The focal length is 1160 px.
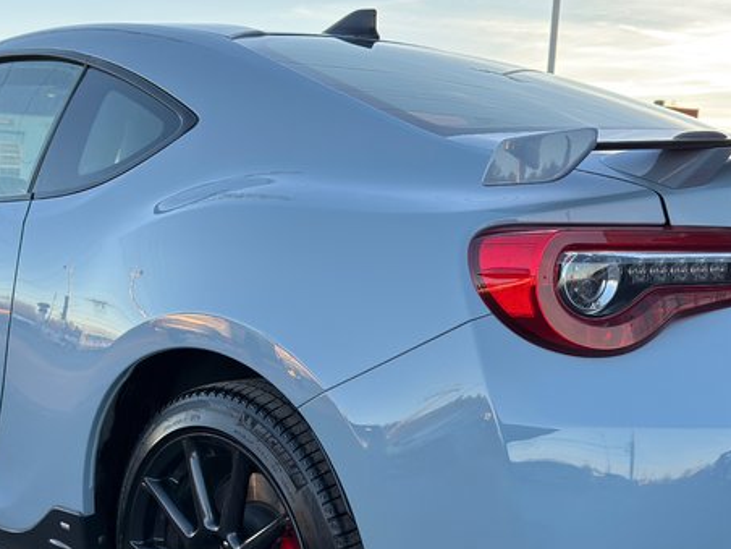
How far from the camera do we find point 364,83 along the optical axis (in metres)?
2.43

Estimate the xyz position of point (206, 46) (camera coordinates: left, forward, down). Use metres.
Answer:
(0.35, 2.61, -0.49)

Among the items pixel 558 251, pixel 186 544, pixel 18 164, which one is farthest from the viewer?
pixel 18 164

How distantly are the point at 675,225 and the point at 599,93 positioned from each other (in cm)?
124

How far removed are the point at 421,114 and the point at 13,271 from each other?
40.4 inches

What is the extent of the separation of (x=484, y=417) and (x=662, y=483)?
0.29 meters

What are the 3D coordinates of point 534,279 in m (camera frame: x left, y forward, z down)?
(-0.26, 1.82, 0.01)

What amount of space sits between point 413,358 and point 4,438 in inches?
48.9

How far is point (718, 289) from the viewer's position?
189 cm

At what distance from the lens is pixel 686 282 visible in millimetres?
1865

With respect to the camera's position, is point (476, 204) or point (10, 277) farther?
point (10, 277)

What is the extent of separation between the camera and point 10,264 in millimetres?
2660

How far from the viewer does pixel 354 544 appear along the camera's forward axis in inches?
79.0

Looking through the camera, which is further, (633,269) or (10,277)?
(10,277)

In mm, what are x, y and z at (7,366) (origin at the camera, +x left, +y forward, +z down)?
(815, 2630, 210)

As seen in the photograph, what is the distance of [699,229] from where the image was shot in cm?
190

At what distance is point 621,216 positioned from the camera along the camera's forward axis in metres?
1.88

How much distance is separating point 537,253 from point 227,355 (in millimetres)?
640

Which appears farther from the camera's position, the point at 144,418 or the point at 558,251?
the point at 144,418

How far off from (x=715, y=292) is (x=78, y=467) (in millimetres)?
1385

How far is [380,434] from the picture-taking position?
1.90 metres

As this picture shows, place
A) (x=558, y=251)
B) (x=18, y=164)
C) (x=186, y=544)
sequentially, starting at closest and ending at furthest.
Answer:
(x=558, y=251) → (x=186, y=544) → (x=18, y=164)

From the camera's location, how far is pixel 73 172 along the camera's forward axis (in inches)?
105
